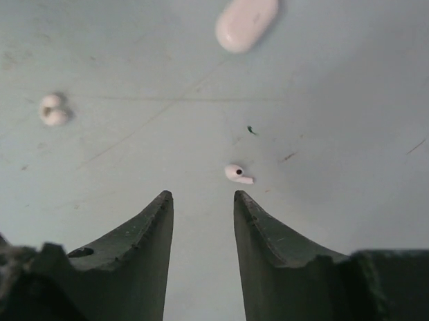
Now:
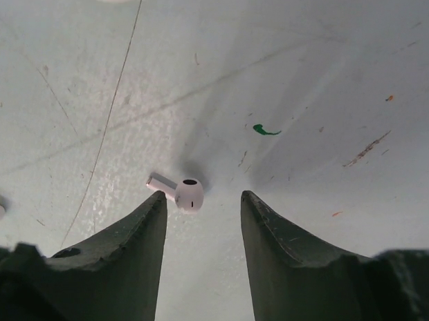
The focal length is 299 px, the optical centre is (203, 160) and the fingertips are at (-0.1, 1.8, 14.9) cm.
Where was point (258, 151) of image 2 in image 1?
[244, 141]
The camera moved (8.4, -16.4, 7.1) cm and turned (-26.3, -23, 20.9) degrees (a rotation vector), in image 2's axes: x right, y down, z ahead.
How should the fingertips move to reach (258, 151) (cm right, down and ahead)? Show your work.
In image 1: (244, 141)
Lens distortion: small
With the camera's turn undone = (244, 141) rotated by (26.3, 23, -20.9) degrees = (357, -74)
Parallax in y = -74 − 151 = -225 px
Pixels from centre = -74 − 160 = -234 px
Depth = (focal length × move down − pixels from centre × move ahead) ÷ parallax = (299 × (-16.4) − (-234) × 7.1) ÷ (-225) = (-4903.6 − (-1661.4)) ÷ (-225) = -3242.2 ÷ (-225) = 14.4 cm
Right of the camera = (x − centre x) × depth ÷ focal length = (258 − 203) × 14.4 ÷ 299 = 2.6 cm
Down from the camera = (y − centre y) × depth ÷ focal length = (151 − 160) × 14.4 ÷ 299 = -0.4 cm
From the fingertips = (right, down, depth) − fingertips = (2.6, -0.4, 14.4) − (-0.1, 1.8, 14.9) = (2.7, -2.2, -0.5) cm
Would closing now pinch that exact spot? maybe
